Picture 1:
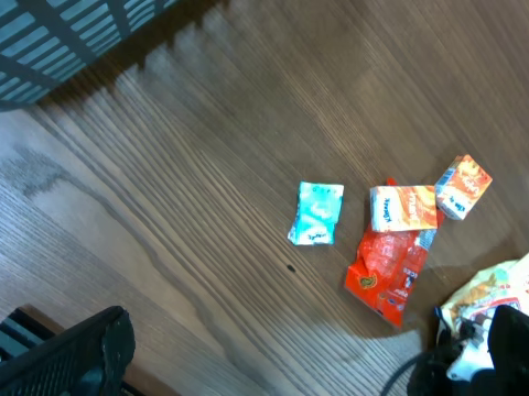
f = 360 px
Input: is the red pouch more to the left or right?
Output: Right.
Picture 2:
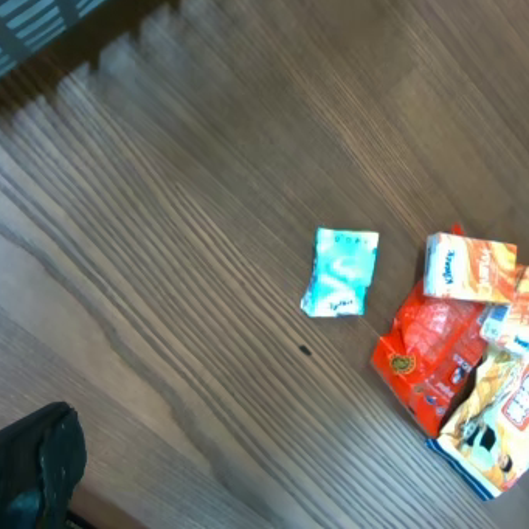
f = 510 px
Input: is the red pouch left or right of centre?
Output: Right.
